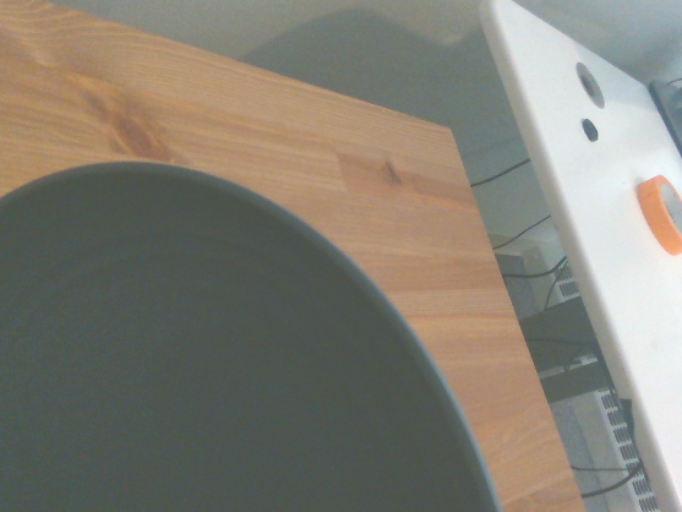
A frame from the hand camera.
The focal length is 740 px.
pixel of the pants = Not in view
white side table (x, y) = (615, 274)
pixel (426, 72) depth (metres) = 1.164
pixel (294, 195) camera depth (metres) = 0.484
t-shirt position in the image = No t-shirt in view
